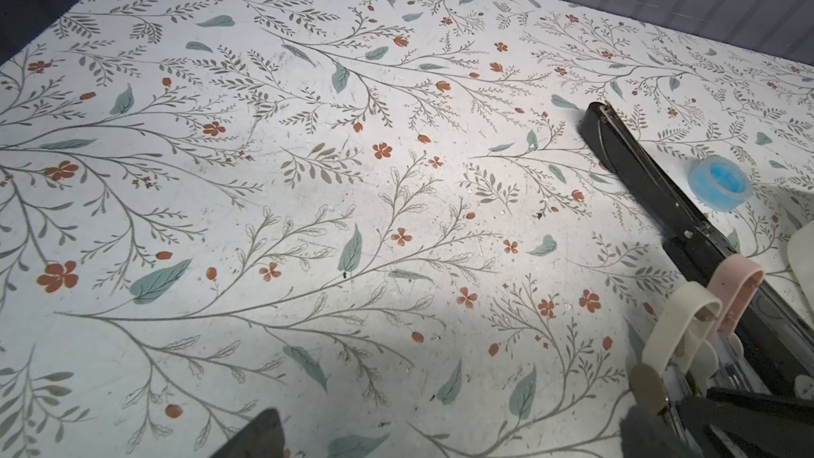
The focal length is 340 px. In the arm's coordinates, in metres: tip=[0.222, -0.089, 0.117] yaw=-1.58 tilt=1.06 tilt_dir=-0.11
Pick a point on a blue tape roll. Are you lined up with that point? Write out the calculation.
Blue tape roll: at (721, 182)
Going straight down, the gripper lands at: (411, 452)
Offset right in the picture: about 0.296 m
Offset up in the picture: about 0.215 m
Picture right, in the arm's axes = (cos(yaw), sin(yaw)) = (cos(-1.58), sin(-1.58)) = (-0.009, -1.000)
Picture up, in the arm's axes = (-sin(yaw), cos(yaw)) = (1.000, -0.009)
Move = offset right * picture right + offset up * picture up = 0.296 * (-0.009, -1.000) + 0.215 * (1.000, -0.009) = (0.212, -0.298) m
Goal = tip + move = (0.222, -0.089) + (0.212, -0.298) = (0.434, -0.387) m
Distance to move = sqrt(0.212^2 + (-0.298)^2) = 0.366 m
Lined up (within 0.02 m)? 0.366 >= 0.02, so no
